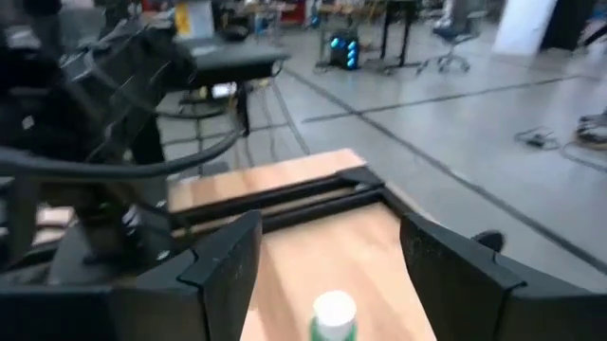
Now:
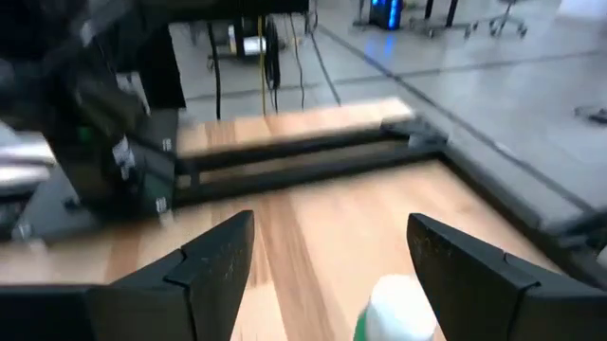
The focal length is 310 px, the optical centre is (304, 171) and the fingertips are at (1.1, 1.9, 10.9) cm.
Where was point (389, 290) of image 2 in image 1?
[329, 304]
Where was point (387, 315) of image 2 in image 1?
[328, 322]
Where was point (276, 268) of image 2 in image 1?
[259, 299]
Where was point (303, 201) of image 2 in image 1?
[274, 245]
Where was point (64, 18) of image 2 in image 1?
[99, 127]
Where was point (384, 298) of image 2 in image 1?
[325, 310]
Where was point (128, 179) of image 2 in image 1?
[132, 235]
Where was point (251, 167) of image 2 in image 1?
[232, 217]
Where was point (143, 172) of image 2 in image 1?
[146, 230]
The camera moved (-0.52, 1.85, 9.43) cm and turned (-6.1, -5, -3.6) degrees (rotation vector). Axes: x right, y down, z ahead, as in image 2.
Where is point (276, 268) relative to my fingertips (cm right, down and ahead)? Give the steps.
In image 1: (259, 299)
Lens distortion: small
Corrected for the turn = (259, 299) rotated by (6.1, 5, 3.6) degrees = (281, 259)
Disparity in y = 259 − 268 = -9 px, too small to triangulate
Depth ≈ 25.7 cm
Right of the camera = (x − centre x) × depth / focal length = (276 − 304) × 25.7 / 310 = -2.3 cm
Down from the camera = (y − centre y) × depth / focal length = (268 − 171) × 25.7 / 310 = 8.0 cm
From the fingertips = (right, down, depth) − fingertips = (-2.3, 8.0, 25.7) − (1.1, 1.9, 10.9) = (-3.4, 6.1, 14.8) cm
If I closed now, would that point be between the fingertips? no
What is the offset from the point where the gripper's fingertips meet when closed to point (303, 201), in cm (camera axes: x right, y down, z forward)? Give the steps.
In image 1: (274, 245)
Lens distortion: small
Corrected for the turn = (274, 245) rotated by (6.1, 5, 3.6) degrees = (298, 209)
Disparity in y = 209 − 201 = 8 px, too small to triangulate
Depth ≈ 32.2 cm
Right of the camera = (x − centre x) × depth / focal length = (303 − 304) × 32.2 / 310 = -0.1 cm
Down from the camera = (y − centre y) × depth / focal length = (201 − 171) × 32.2 / 310 = 3.1 cm
From the fingertips = (right, down, depth) − fingertips = (-0.1, 3.1, 32.2) − (1.1, 1.9, 10.9) = (-1.2, 1.2, 21.3) cm
If I closed now, would that point be between the fingertips? no
